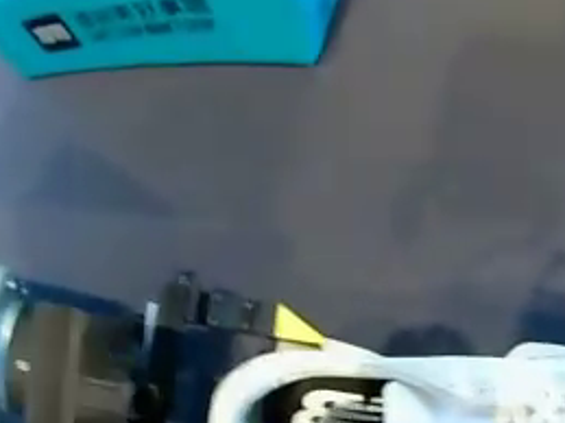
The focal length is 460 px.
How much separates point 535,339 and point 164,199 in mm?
308

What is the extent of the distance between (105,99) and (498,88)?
36.5 cm

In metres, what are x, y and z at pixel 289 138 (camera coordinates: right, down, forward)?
(0.003, -0.058, 0.367)

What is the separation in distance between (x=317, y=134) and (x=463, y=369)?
22.0cm

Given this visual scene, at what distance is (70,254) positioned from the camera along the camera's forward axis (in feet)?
1.26

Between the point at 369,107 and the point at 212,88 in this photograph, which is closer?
the point at 369,107

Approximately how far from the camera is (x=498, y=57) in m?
0.35

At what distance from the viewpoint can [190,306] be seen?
0.849 ft

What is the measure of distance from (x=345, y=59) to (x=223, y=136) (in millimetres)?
120

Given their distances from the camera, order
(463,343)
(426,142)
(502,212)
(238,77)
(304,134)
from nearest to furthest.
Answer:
(463,343) < (502,212) < (426,142) < (304,134) < (238,77)

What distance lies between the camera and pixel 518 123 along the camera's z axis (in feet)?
1.09

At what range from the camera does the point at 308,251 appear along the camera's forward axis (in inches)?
13.16

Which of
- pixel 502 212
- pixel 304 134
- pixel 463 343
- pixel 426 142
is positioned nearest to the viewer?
pixel 463 343

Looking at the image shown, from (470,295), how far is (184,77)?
314 mm

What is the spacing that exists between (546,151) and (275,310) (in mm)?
241

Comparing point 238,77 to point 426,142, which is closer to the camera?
point 426,142

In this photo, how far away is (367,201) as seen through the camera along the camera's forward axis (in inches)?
13.25

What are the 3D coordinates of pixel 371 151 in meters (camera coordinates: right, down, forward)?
(0.067, -0.046, 0.349)

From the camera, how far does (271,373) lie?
231mm

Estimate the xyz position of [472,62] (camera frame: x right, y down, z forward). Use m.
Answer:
(0.153, -0.133, 0.358)

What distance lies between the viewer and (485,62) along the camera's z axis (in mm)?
356

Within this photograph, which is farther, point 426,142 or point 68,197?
point 68,197

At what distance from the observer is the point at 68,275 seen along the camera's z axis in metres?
0.38
